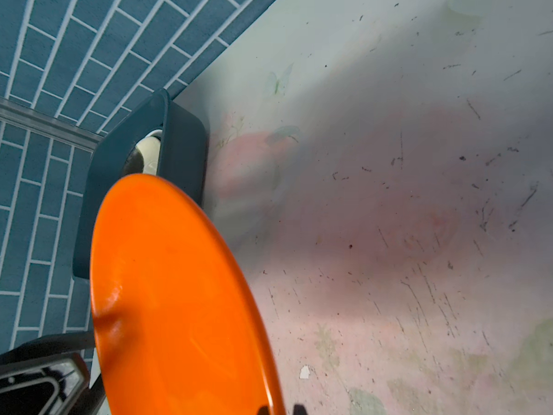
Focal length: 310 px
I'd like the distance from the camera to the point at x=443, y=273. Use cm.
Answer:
approximately 19.7 centimetres
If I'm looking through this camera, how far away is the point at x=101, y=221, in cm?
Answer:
approximately 14.9 centimetres
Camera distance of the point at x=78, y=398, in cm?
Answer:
approximately 13.7 centimetres
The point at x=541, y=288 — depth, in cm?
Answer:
approximately 16.1 centimetres
